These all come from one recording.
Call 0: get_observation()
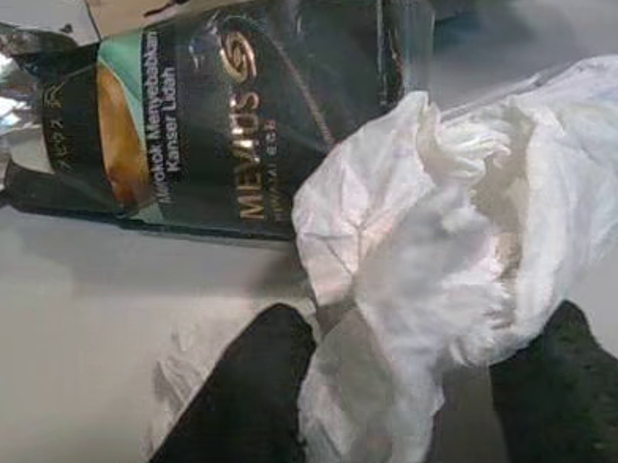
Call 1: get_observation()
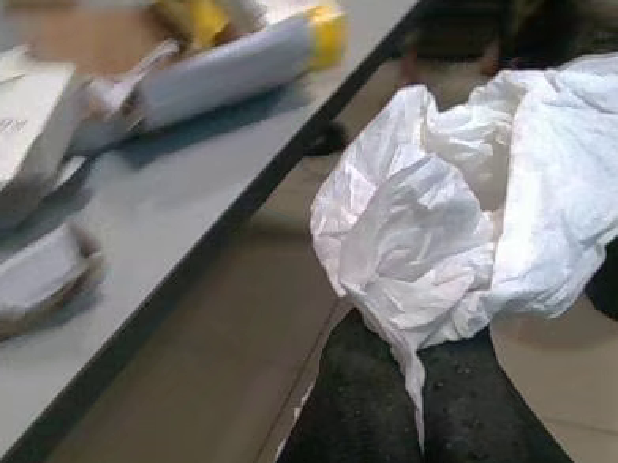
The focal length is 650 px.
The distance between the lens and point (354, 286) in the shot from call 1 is 85 millimetres.
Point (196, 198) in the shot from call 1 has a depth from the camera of 304 millimetres.
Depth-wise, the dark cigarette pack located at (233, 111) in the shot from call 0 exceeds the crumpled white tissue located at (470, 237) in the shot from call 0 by 44 millimetres.
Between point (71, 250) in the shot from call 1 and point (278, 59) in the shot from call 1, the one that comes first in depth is point (71, 250) in the shot from call 1.
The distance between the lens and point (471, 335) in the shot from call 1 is 78 millimetres.
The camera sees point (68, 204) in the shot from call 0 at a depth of 138 millimetres.
